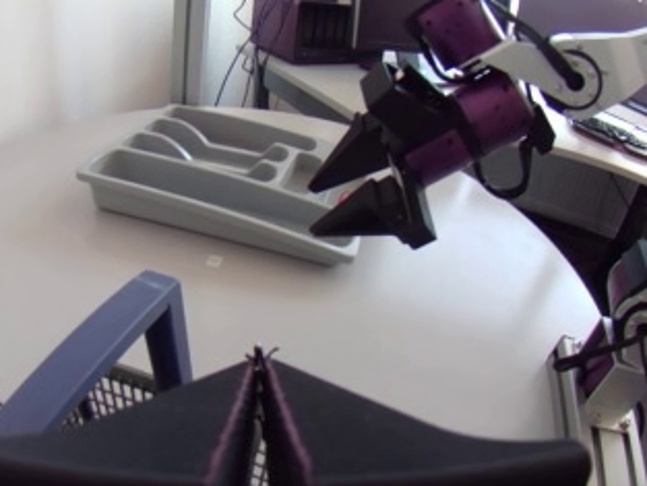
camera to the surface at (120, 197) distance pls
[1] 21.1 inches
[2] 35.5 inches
1
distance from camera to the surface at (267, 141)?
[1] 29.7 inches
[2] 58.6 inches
1
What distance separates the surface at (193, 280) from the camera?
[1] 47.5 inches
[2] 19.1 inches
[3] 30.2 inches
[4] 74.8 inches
2
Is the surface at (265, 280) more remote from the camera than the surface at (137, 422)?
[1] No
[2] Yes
2
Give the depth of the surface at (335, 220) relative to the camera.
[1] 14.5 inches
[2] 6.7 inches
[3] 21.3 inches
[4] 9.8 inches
1
